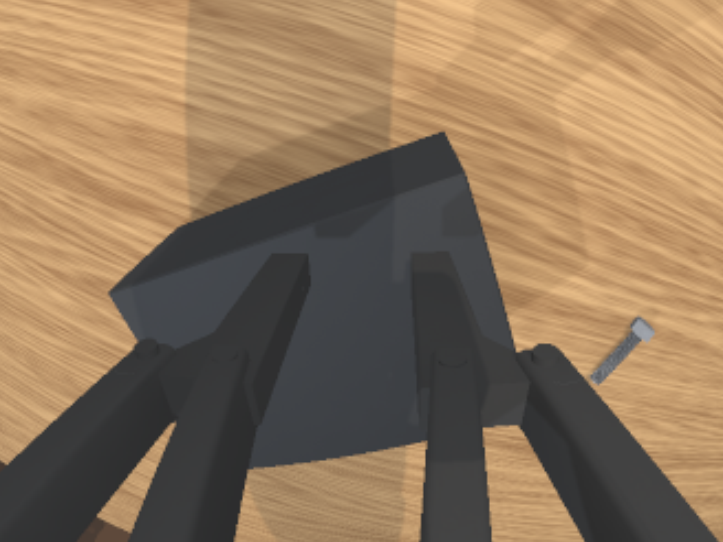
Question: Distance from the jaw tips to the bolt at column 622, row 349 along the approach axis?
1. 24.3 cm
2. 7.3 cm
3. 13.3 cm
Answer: 2

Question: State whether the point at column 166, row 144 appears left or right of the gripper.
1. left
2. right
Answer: 1

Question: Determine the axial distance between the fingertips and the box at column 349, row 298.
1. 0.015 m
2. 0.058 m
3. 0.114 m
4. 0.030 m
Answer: 1

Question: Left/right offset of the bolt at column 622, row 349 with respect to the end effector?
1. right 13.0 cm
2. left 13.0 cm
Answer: 1

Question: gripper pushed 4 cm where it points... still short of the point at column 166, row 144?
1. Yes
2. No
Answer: 1

